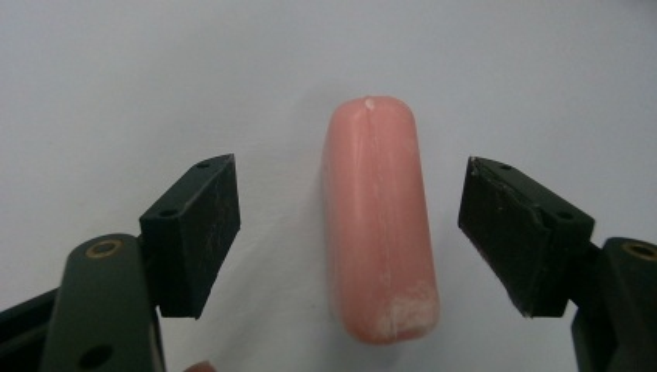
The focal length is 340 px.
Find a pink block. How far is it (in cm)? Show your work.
Position in the image: (385, 290)
Edge pixels: (359, 100), (391, 341)
Span in the image = √((391 − 359)² + (341 − 100)²) = 243 px
Actual span ≈ 7.6 cm
Depth = focal length × actual span / span in the image = 340 × 7.6 / 243 = 10.6 cm
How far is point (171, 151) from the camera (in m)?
0.157
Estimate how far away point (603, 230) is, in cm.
16.3
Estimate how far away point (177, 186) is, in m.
0.085
